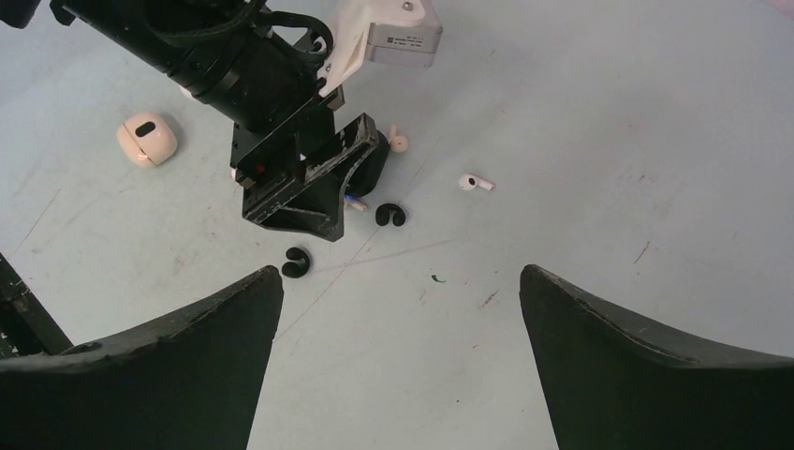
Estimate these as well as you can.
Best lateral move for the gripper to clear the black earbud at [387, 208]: right.
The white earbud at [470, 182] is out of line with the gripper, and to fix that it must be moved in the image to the left.
